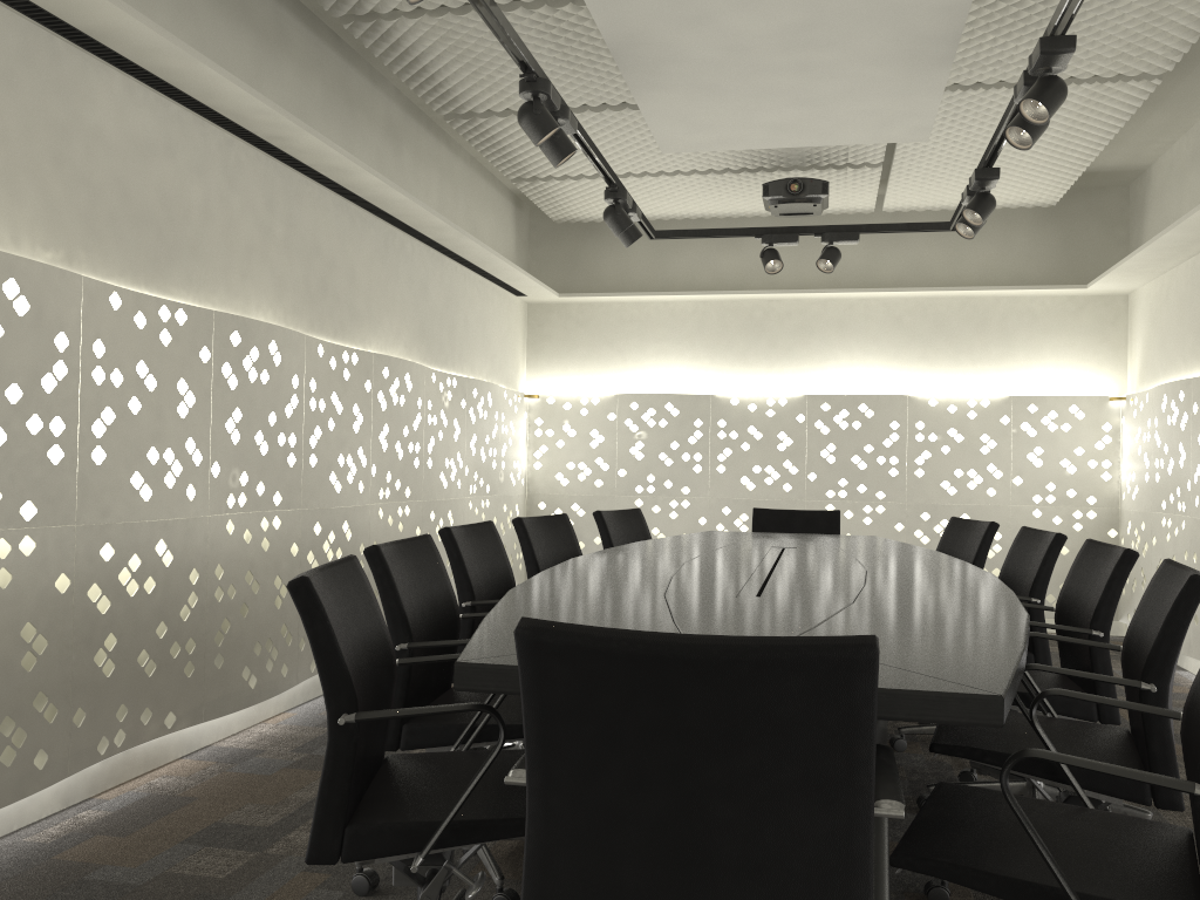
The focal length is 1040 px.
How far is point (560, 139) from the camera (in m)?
3.234
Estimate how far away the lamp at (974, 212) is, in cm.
413.5
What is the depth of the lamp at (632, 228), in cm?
447.7
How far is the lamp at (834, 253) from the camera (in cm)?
492.4
